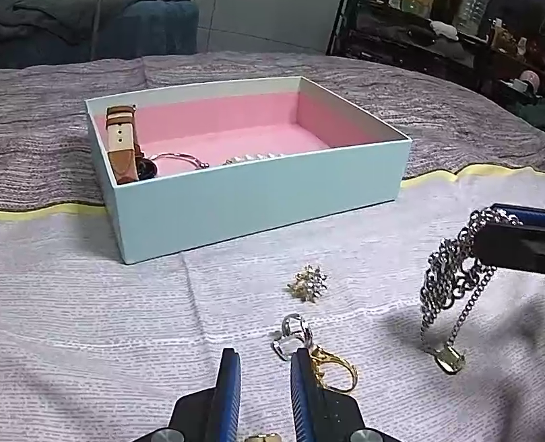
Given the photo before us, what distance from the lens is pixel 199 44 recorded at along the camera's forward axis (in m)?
1.503

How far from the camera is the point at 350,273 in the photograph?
22.6 centimetres

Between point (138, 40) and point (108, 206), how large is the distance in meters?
0.888

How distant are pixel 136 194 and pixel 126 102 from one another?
14.7 centimetres

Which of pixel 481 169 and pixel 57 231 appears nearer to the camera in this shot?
pixel 57 231

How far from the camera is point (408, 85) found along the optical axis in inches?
22.35

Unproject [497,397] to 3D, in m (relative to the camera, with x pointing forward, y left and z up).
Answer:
(0.158, -0.105, -0.079)

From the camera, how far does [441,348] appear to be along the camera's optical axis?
0.187 m

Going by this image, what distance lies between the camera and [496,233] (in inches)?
5.79

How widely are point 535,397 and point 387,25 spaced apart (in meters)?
0.910

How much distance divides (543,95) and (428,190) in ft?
13.553

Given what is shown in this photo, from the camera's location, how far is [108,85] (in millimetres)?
451

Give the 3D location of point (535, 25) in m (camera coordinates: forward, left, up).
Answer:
(3.521, -2.878, 2.207)

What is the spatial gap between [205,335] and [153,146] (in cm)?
20.1

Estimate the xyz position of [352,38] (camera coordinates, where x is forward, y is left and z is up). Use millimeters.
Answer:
(922, -194, 443)

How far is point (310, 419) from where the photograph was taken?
85mm

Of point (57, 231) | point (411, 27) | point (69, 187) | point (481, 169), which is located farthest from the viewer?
point (411, 27)

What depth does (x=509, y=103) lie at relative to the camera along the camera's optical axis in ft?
7.550

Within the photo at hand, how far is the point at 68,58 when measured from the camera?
876 mm

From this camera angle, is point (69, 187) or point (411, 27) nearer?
point (69, 187)

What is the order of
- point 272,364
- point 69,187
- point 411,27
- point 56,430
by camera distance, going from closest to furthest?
point 56,430, point 272,364, point 69,187, point 411,27

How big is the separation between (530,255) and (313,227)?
0.144m

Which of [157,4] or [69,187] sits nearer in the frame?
[69,187]
